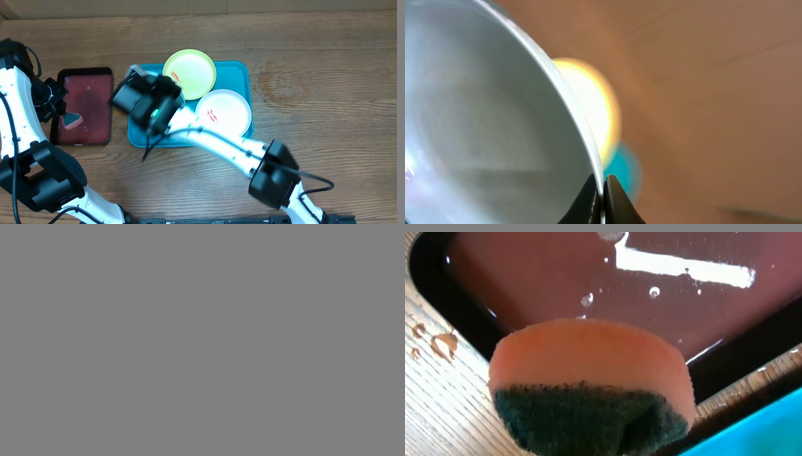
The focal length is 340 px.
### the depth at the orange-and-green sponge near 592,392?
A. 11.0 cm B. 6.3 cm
B.

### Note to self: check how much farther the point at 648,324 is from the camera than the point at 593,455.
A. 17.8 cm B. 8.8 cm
A.

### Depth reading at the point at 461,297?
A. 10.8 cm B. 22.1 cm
B.

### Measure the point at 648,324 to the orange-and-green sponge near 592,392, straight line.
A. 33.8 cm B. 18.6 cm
B.

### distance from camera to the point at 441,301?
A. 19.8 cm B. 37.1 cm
A.

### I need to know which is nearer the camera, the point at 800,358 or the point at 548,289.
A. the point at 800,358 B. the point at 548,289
B.

